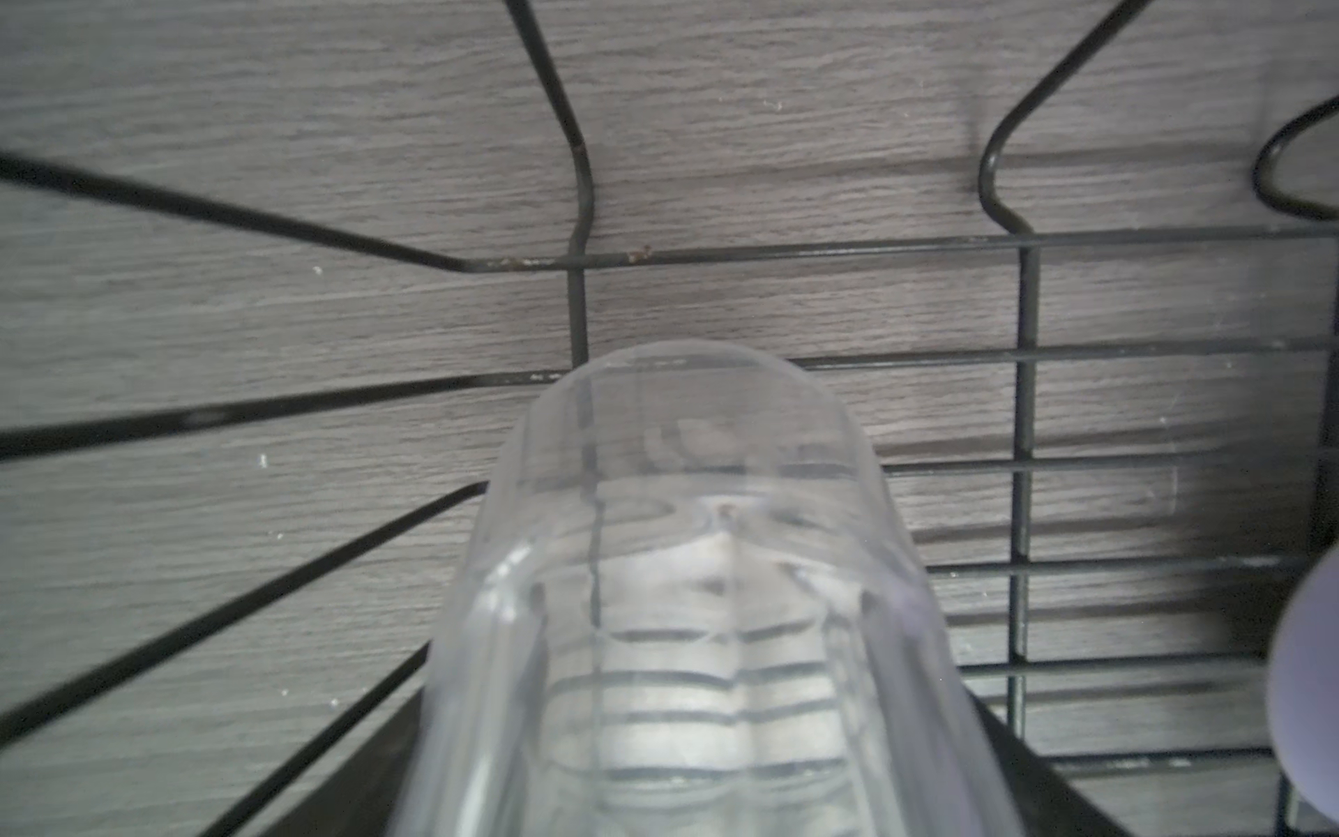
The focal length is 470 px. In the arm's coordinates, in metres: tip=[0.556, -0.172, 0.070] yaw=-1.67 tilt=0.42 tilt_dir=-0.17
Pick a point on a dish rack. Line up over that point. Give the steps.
Dish rack: pixel (346, 806)
Spot straight below the gripper: (678, 581)
Offset right in the image ≈ -0.045 m
Offset up in the image ≈ 0.005 m, after correcting for the viewing angle (in raw pixels, the point is below the landing spot)
Image right, in the arm's axes = (cos(yaw), sin(yaw)) = (cos(-1.67), sin(-1.67)) = (-0.099, -0.995)
Image up, in the arm's axes = (-sin(yaw), cos(yaw)) = (0.995, -0.099)
Move = offset right · image right + offset up · image up = -0.045 · (-0.099, -0.995) + 0.005 · (0.995, -0.099) = (0.009, 0.044) m
New position = tip + move = (0.556, -0.172) + (0.009, 0.044) = (0.565, -0.128) m
Length of the move = √(0.009² + 0.044²) = 0.045 m
Already lined up (within 0.02 m)? 0.045 ≥ 0.02, so no
